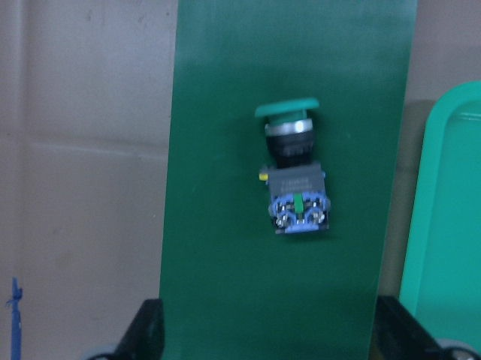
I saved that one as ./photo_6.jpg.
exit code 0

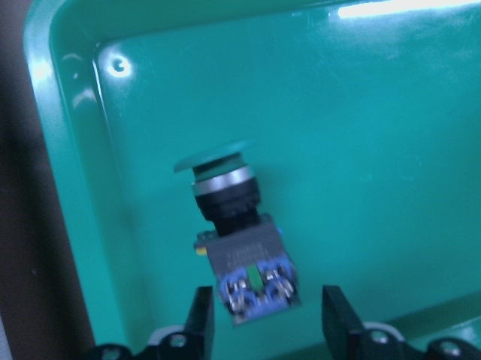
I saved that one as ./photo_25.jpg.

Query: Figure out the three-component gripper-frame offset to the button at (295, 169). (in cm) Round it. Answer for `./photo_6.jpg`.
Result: 2 cm right, 6 cm up and 6 cm forward.
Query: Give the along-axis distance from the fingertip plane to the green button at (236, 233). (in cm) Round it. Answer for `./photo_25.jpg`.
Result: About 1 cm.
